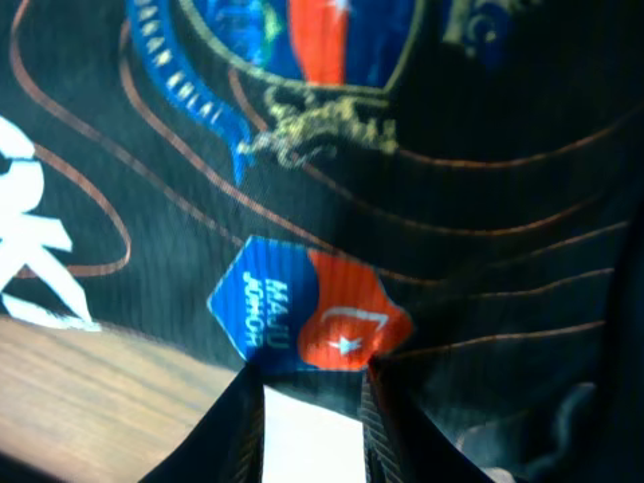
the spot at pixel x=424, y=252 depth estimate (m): 0.090
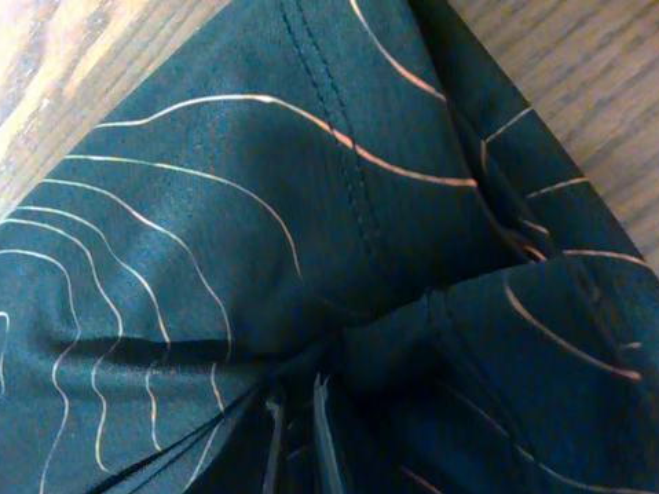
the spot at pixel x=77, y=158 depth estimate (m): 0.119
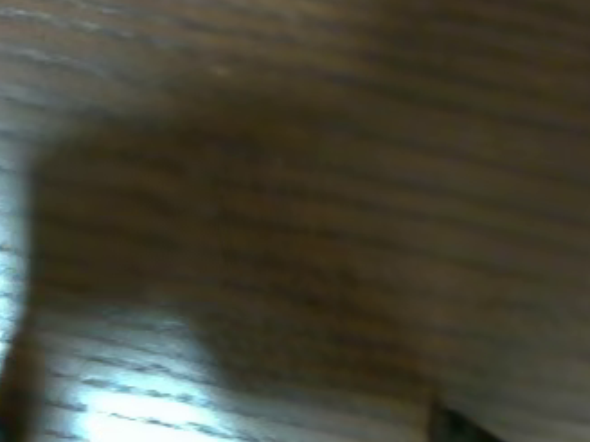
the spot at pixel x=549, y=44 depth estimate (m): 0.087
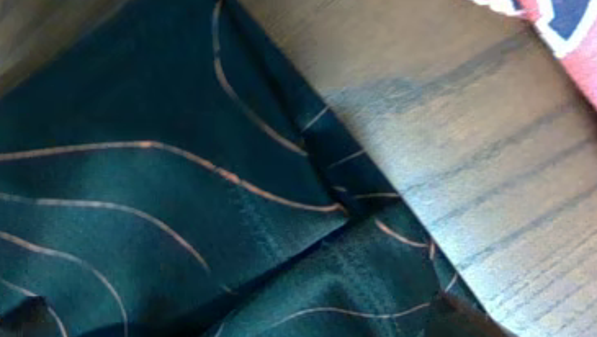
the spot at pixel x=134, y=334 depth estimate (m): 0.146
